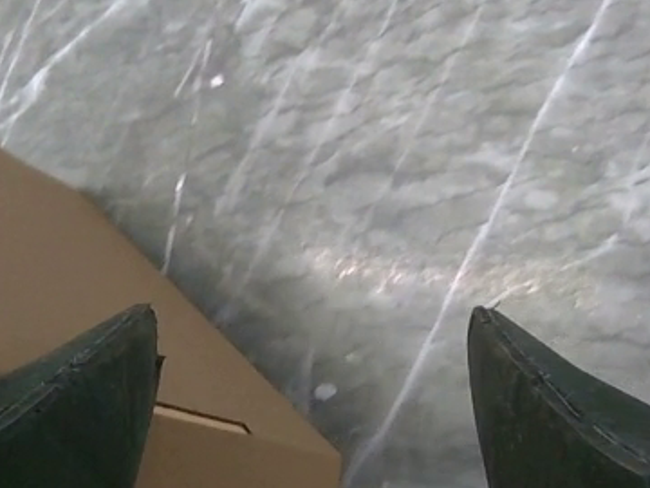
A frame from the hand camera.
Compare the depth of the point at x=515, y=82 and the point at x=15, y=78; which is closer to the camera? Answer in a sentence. The point at x=515, y=82 is closer to the camera.
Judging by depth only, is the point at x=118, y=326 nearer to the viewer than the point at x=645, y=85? yes
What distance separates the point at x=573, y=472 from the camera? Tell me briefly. 8.3 cm, roughly.
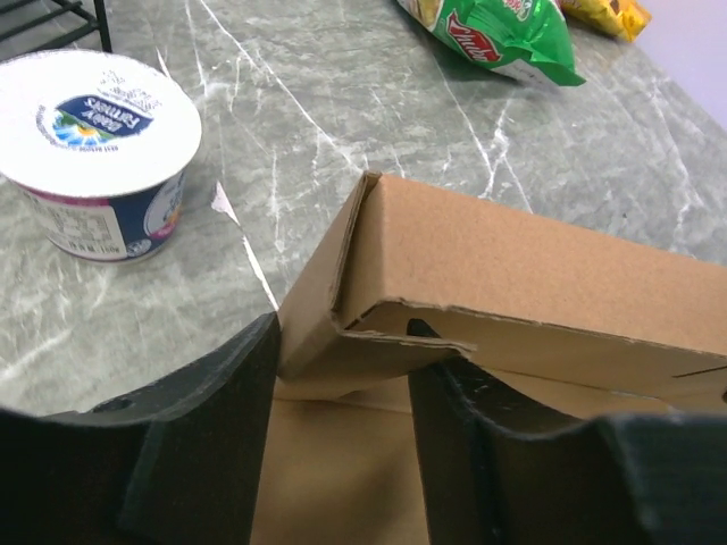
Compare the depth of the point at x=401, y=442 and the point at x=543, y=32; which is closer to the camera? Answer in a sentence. The point at x=401, y=442 is closer to the camera.
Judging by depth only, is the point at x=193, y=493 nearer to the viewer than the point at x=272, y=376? yes
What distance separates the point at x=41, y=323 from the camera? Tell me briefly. 17.8 cm, roughly.
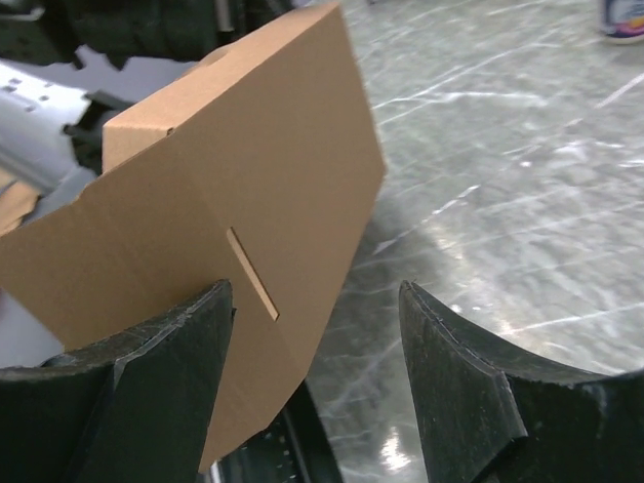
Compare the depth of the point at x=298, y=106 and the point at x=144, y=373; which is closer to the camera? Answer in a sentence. The point at x=144, y=373 is closer to the camera.
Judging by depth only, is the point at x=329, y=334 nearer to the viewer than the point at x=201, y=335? no
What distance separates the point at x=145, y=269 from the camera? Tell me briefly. 13.7 cm, roughly.
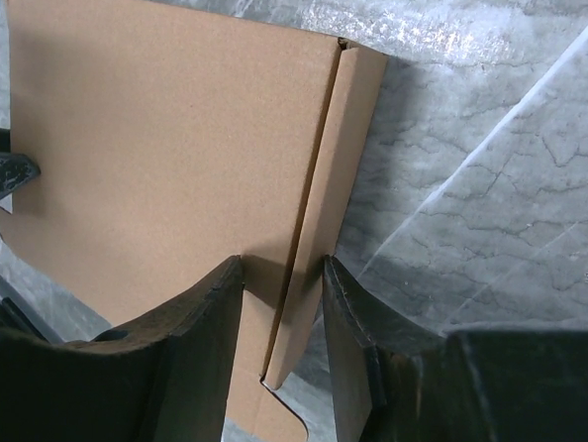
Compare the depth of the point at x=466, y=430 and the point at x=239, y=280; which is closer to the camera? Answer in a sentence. The point at x=466, y=430 is closer to the camera.
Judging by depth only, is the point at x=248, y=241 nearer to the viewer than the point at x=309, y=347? yes
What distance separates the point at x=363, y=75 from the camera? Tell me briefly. 11.8 cm, roughly.
